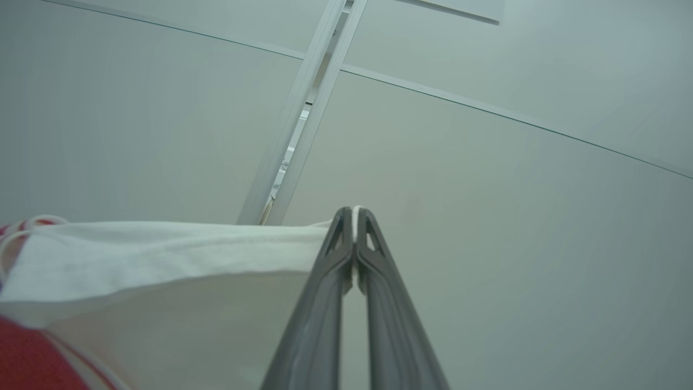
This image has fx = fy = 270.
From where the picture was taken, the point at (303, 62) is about 23 inches away.
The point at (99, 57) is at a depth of 22 inches.
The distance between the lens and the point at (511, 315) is 20 inches.
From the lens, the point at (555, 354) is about 19 inches away.
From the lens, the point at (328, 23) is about 23 inches away.
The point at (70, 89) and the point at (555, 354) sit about 44 inches from each other.
